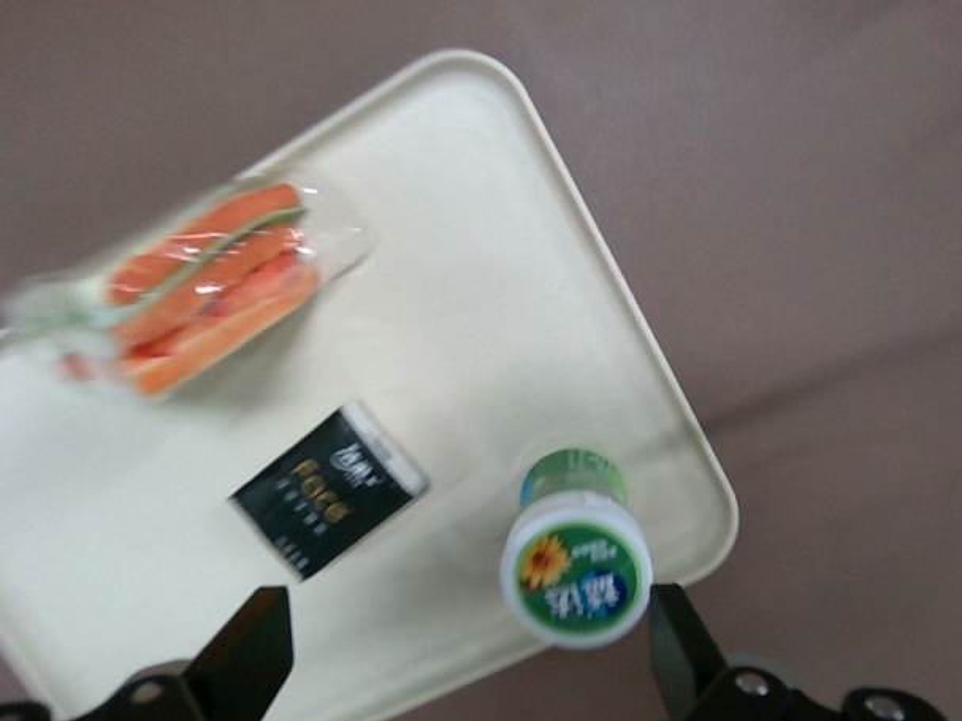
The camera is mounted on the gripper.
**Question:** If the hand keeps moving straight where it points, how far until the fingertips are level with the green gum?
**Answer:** Still 53 millimeters.

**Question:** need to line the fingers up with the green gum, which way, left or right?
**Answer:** I'd say right.

